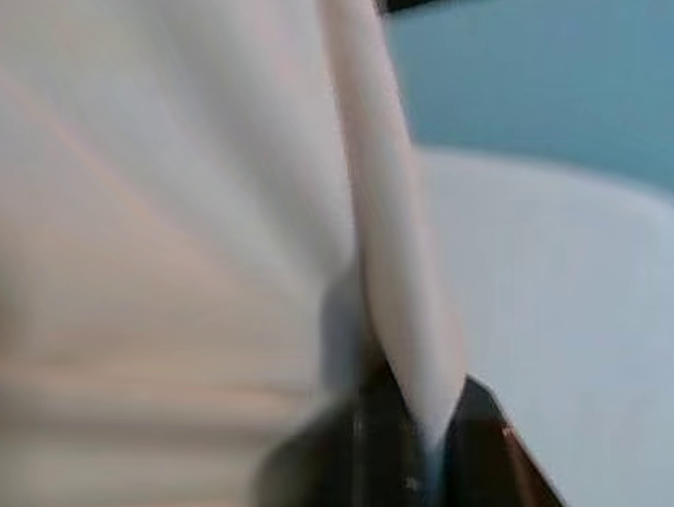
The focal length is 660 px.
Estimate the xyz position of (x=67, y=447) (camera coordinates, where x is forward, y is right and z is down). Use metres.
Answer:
(0.075, -0.031, 0.022)

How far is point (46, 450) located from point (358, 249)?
0.047 meters

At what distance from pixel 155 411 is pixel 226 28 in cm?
5.0

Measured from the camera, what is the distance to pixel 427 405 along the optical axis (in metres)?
0.082

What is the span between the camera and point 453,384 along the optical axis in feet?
0.269

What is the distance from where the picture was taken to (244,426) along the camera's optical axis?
0.288 feet

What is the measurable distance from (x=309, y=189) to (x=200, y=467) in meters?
0.041

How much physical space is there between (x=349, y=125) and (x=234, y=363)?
1.44 inches

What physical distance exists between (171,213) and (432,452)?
0.155ft

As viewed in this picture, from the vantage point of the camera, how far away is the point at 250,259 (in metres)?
0.095

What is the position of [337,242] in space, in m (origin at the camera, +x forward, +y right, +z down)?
(0.096, 0.000, -0.001)

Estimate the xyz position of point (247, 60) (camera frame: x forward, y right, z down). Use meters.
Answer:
(0.088, -0.012, -0.025)

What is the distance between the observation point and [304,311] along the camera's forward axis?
9.7 centimetres

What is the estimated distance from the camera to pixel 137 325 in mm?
86

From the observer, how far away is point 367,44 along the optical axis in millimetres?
91

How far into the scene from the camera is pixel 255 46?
8.7cm

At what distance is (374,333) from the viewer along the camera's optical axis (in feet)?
0.306

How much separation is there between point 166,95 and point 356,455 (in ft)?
0.174
